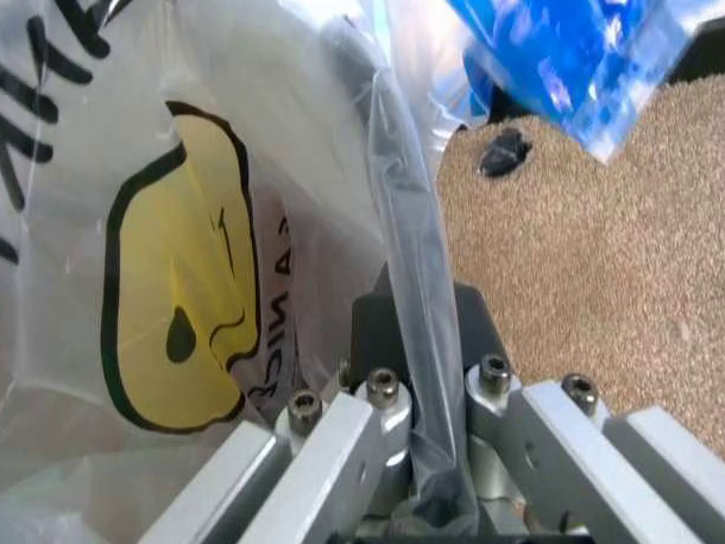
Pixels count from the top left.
The distance from the camera to the surface at (711, 240) is 13.5 inches.
Between the surface at (673, 279) and the surface at (536, 460), the distance is 14.2 inches.
The surface at (568, 219) has a depth from the camera of 15.5 inches.
Looking through the camera, the surface at (701, 73) is about 15.6 inches away.
Taking the surface at (536, 460) as the reference, the surface at (673, 279) is farther away by 10.4 inches.
The Euclidean distance from the surface at (568, 219) to the surface at (638, 274) measures 2.9 inches.
Going straight from the surface at (701, 73) to the surface at (495, 289) covers 10.8 inches.
The camera sees the surface at (638, 274) at a depth of 13.9 inches.
